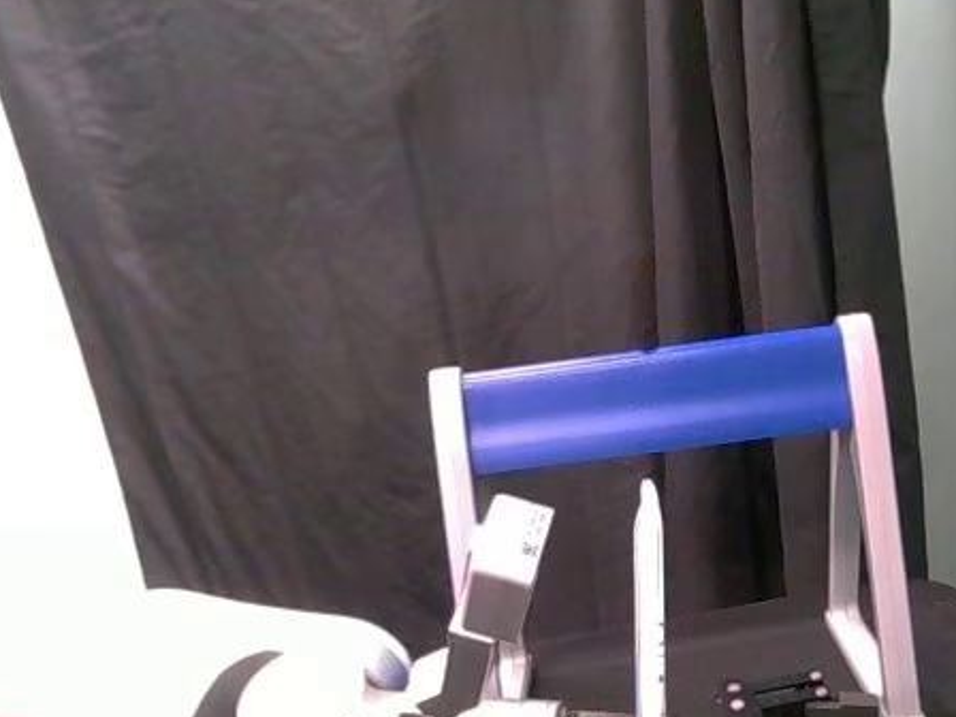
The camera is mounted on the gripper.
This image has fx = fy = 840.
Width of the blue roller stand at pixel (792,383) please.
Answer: 6.8 centimetres.
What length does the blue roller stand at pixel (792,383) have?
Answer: 25.5 centimetres.
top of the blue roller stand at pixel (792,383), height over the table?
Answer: 26.7 centimetres.
